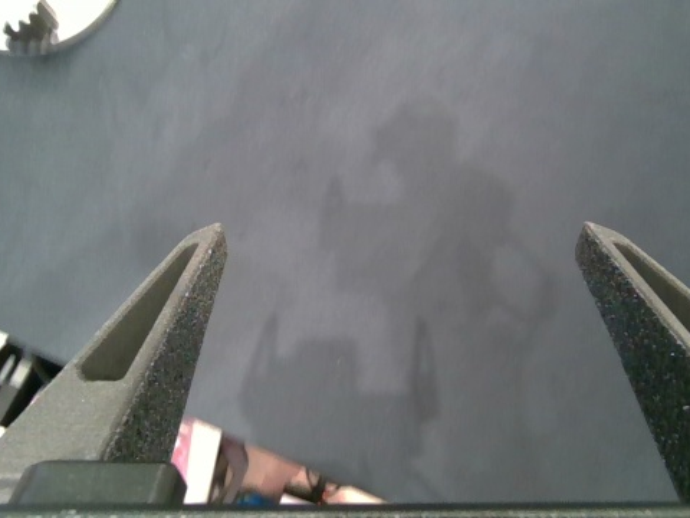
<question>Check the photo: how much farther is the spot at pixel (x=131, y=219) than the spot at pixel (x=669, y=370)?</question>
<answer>about 9.3 inches</answer>
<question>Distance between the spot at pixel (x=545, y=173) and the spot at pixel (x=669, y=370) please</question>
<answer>about 11.1 inches</answer>
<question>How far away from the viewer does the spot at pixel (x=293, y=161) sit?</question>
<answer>about 13.1 inches</answer>
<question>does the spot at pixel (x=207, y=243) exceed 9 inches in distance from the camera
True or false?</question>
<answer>false</answer>
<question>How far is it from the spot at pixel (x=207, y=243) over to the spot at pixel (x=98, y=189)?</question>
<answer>about 9.8 inches</answer>
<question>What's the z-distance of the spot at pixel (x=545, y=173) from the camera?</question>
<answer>about 13.4 inches</answer>
